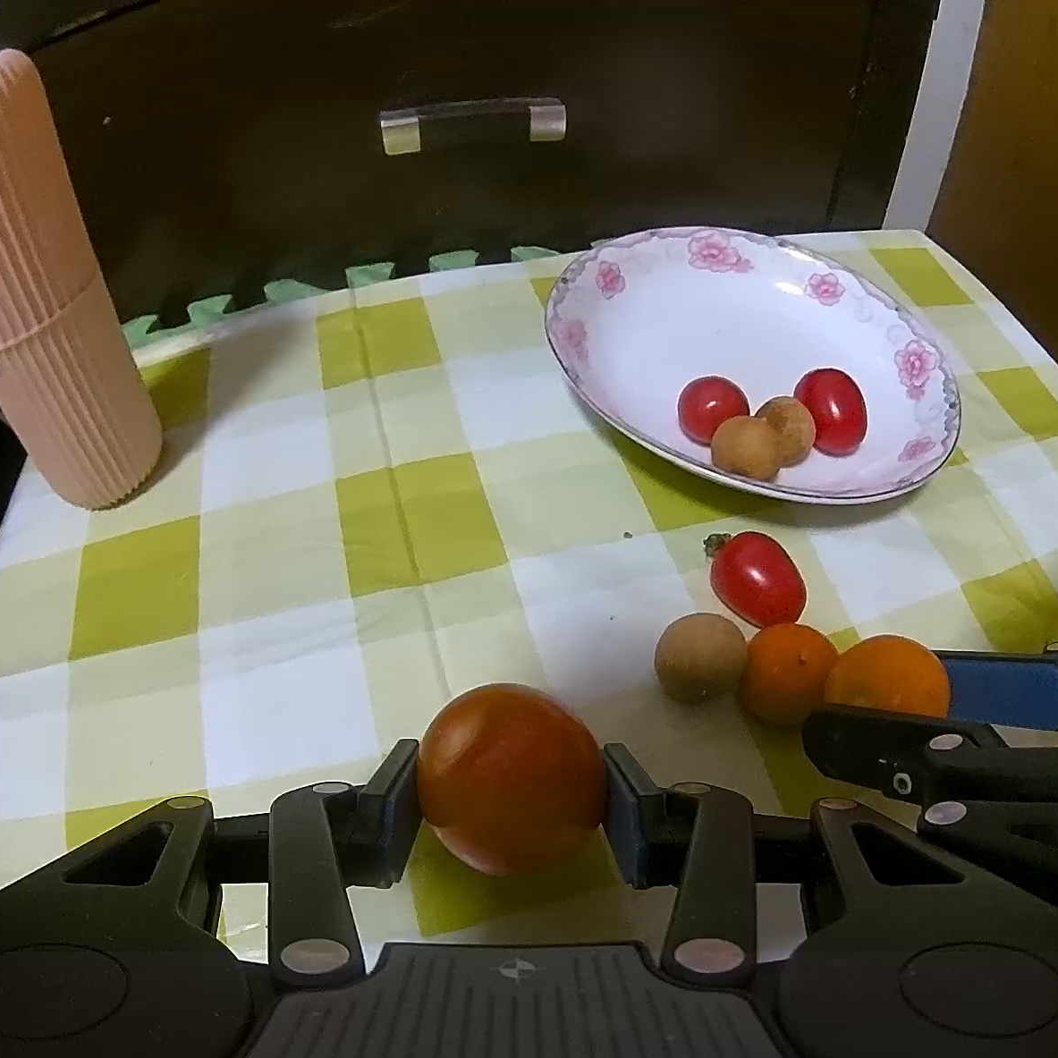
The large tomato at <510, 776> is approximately 1.5 in in width.
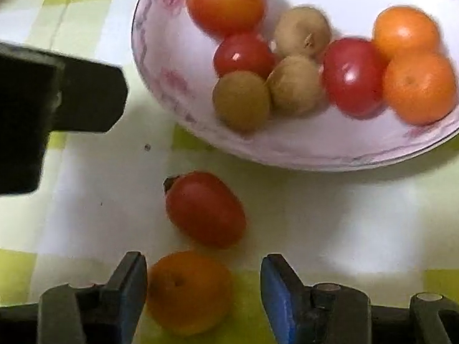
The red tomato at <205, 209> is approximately 1.0 in in width.
